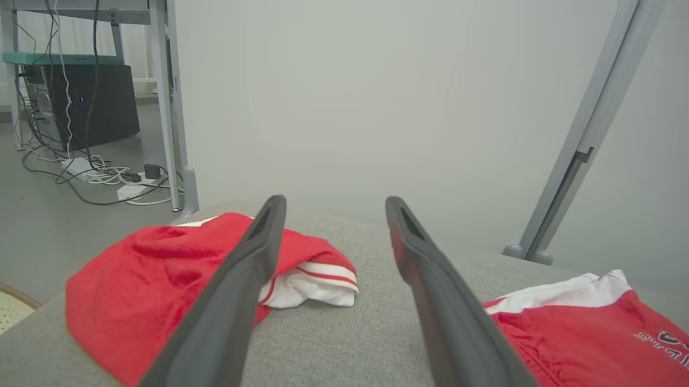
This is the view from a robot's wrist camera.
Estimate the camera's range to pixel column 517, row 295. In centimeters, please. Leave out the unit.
28.4
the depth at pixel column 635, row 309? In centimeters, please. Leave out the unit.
25.7
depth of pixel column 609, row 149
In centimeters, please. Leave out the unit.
51.8
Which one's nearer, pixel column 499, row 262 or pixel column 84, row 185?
pixel column 499, row 262
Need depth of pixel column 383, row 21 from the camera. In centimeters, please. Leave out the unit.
54.6
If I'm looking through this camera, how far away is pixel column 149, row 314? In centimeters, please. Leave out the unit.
19.5
